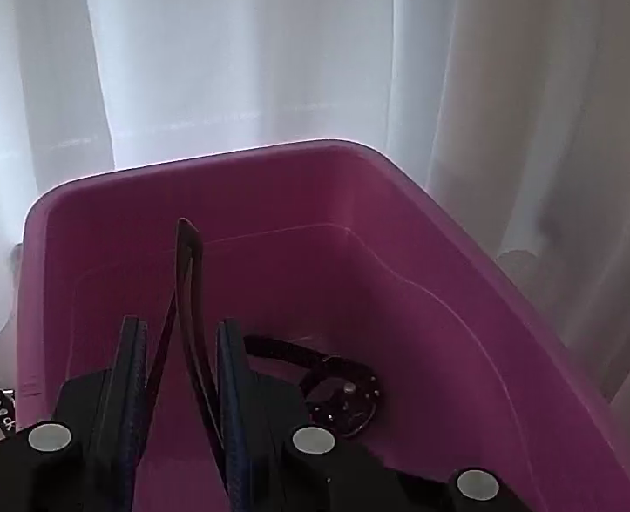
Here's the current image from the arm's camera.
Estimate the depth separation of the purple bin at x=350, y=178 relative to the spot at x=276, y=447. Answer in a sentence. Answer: The depth of the purple bin at x=350, y=178 minus the depth of the spot at x=276, y=447 comes out to 315 millimetres.
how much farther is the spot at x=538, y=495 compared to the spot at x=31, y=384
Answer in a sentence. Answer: The range offset of the spot at x=538, y=495 beyond the spot at x=31, y=384 is 52 millimetres.
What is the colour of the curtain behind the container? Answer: White
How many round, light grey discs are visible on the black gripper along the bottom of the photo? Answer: There are three round, light grey discs.
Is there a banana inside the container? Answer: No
